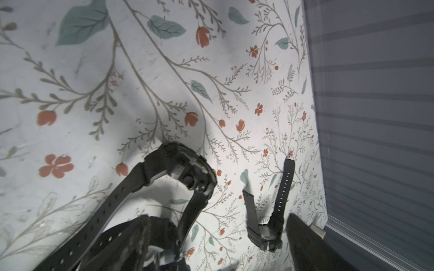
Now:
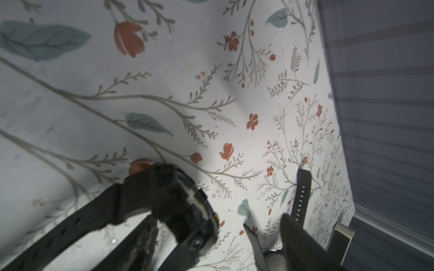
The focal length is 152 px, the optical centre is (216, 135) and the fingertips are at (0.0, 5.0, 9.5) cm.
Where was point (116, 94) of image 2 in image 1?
[190, 67]
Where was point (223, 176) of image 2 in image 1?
[235, 144]
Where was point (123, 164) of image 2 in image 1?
[183, 112]
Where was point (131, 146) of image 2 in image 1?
[189, 102]
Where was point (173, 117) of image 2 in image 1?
[214, 90]
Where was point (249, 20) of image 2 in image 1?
[265, 40]
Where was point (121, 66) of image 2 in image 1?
[195, 51]
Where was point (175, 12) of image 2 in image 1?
[227, 27]
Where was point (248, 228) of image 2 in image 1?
[246, 192]
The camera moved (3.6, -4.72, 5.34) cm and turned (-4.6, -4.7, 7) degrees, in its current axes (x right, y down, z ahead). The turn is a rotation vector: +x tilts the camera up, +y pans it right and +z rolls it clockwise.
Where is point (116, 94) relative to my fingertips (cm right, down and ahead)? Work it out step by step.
In image 1: (190, 67)
Lens distortion: small
Without the rotation = (190, 67) rotated by (4.6, 4.7, -7) degrees = (193, 56)
Shift in x = 193 - 116 = 77 px
Pixels from centre = 193 - 216 = -23 px
Depth = (focal length · move right - pixels from centre · move ahead) / shift = (152 · 3.6 - (-23) · 5.34) / 77 = (547.2 - (-122.82)) / 77 = 670.02 / 77 = 8.7 cm
Right of the camera = (x - centre x) · depth / focal length = (116 - 216) · 8.7 / 152 = -5.7 cm
Down from the camera = (y - centre y) · depth / focal length = (94 - 135) · 8.7 / 152 = -2.3 cm
Offset = (right, down, depth) - fingertips = (-5.7, -2.3, 8.7) - (0.0, 5.0, 9.5) = (-5.7, -7.3, -0.8) cm
Between the fingers? no
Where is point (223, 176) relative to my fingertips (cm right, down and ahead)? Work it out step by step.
In image 1: (235, 144)
Lens distortion: small
Without the rotation = (235, 144) rotated by (4.6, 4.7, -7) degrees = (248, 129)
Shift in y = 129 - 176 = -47 px
Pixels from centre = 129 - 135 = -6 px
Depth = (focal length · move down - pixels from centre · move ahead) / shift = (152 · (-4.72) - (-6) · 5.34) / (-47) = (-717.44 - (-32.04)) / (-47) = -685.4 / (-47) = 14.6 cm
Right of the camera ≈ 0.6 cm
Down from the camera ≈ 3.7 cm
Offset = (right, down, depth) - fingertips = (0.6, 3.7, 14.6) - (0.0, 5.0, 9.5) = (0.6, -1.3, 5.1) cm
Between the fingers? no
